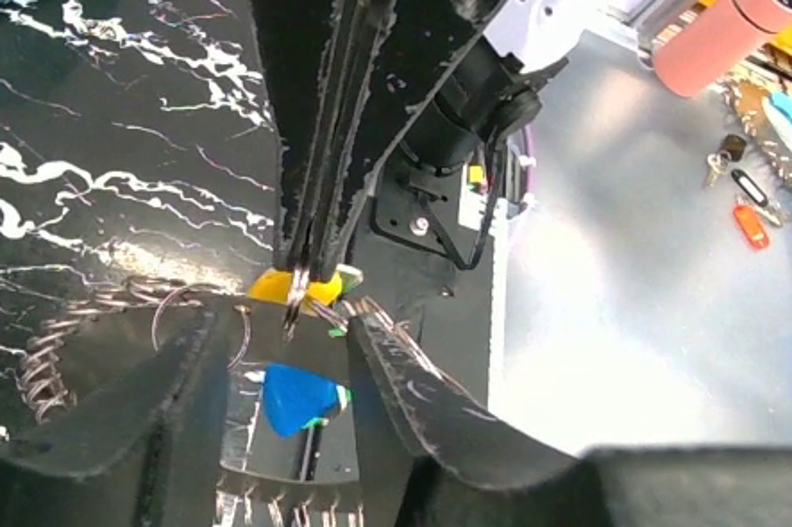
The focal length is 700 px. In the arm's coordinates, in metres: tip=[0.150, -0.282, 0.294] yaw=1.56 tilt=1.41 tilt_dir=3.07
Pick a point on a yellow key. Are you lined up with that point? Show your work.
Yellow key: at (295, 284)
Spot straight below the gripper: (266, 353)
Gap right in the image ~ 0.000 m
Gap up in the image ~ 0.008 m
Image right, in the arm's axes = (cos(yaw), sin(yaw)) = (cos(1.56), sin(1.56)) = (0.011, 1.000)
Image up, in the arm's axes = (-sin(yaw), cos(yaw)) = (-1.000, 0.011)
Move = gap right * image right + gap up * image up = 0.000 * (0.011, 1.000) + 0.008 * (-1.000, 0.011) = (-0.008, 0.000) m
Target = tip + move = (0.150, -0.282) + (-0.008, 0.000) = (0.142, -0.282) m
Length of the move = sqrt((-0.008)**2 + 0.000**2) = 0.008 m
Lined up (within 0.02 m)? 0.008 < 0.02, so yes
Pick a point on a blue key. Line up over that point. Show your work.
Blue key: at (303, 395)
Spot straight below the gripper: (266, 353)
Gap right in the image ~ 0.015 m
Gap up in the image ~ -0.003 m
Image right, in the arm's axes = (cos(yaw), sin(yaw)) = (cos(1.56), sin(1.56)) = (0.011, 1.000)
Image up, in the arm's axes = (-sin(yaw), cos(yaw)) = (-1.000, 0.011)
Move = gap right * image right + gap up * image up = 0.015 * (0.011, 1.000) + (-0.003) * (-1.000, 0.011) = (0.003, 0.015) m
Target = tip + move = (0.150, -0.282) + (0.003, 0.015) = (0.153, -0.267) m
Length of the move = sqrt(0.003**2 + 0.015**2) = 0.015 m
Lined up to begin with (within 0.02 m)? 0.015 < 0.02, so yes
